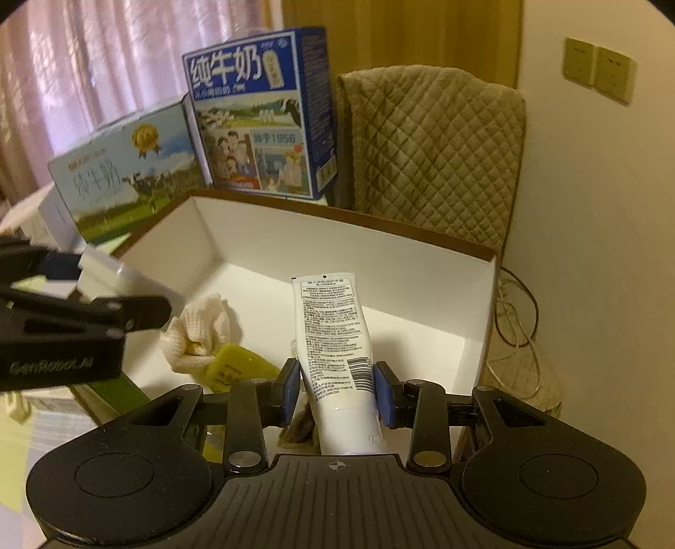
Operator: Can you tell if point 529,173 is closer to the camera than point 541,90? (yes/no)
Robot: no
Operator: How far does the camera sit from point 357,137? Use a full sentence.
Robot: The distance between the camera and point 357,137 comes out to 51.9 centimetres.
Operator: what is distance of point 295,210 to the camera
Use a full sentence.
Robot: The camera depth at point 295,210 is 28.9 centimetres.
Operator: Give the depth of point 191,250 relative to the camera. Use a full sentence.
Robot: In this image, the depth of point 191,250 is roughly 36.8 centimetres.
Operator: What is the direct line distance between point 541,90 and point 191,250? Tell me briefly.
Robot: Straight-line distance, point 541,90 to point 191,250: 72.3 centimetres.
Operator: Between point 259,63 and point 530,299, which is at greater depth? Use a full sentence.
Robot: Given point 259,63 and point 530,299, the farther one from the lens is point 530,299.
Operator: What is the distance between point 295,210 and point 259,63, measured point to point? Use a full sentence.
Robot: The direct distance between point 295,210 and point 259,63 works out to 26.2 centimetres.
